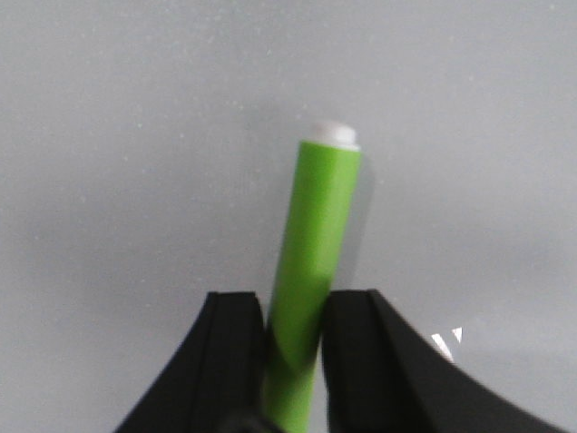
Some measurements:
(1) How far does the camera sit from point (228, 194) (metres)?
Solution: 0.119 metres
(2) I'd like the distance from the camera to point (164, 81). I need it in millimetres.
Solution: 115 millimetres
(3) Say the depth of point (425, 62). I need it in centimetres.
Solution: 10.9 centimetres
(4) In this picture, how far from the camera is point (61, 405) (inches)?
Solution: 5.3 inches
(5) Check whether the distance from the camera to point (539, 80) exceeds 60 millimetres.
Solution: yep
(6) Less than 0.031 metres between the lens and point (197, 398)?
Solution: nope
